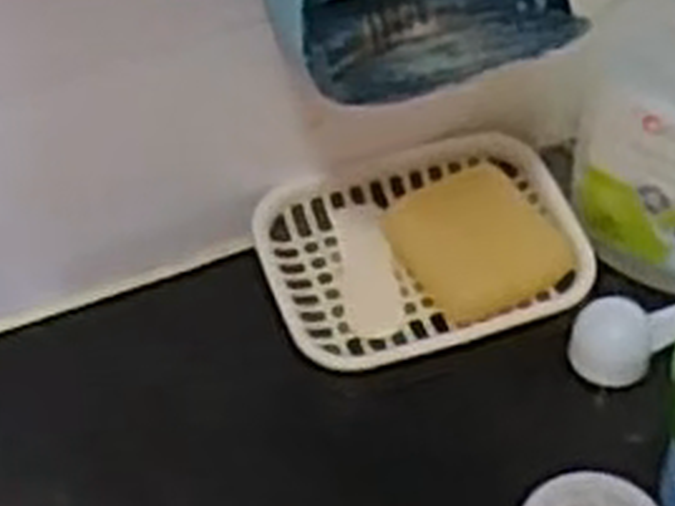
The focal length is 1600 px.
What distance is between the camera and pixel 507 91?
74.4 cm

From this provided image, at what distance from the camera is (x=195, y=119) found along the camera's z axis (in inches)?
28.26

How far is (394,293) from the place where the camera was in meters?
0.70

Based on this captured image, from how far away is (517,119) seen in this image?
0.75 metres

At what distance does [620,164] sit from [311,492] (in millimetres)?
193

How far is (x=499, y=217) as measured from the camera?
0.72 meters

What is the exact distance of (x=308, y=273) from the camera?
2.315ft

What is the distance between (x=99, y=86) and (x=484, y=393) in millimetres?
213

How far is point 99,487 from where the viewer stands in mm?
676

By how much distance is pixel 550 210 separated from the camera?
0.72 m

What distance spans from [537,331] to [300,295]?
0.342ft

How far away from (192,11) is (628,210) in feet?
0.69

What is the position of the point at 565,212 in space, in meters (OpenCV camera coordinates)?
(0.103, -0.018, 0.722)

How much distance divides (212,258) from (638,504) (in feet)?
0.81

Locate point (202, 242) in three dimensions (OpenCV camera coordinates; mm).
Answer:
(-63, -5, 743)

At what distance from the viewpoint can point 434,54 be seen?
60.1 cm

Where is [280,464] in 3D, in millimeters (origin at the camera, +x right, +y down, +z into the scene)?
(-24, 90, 677)
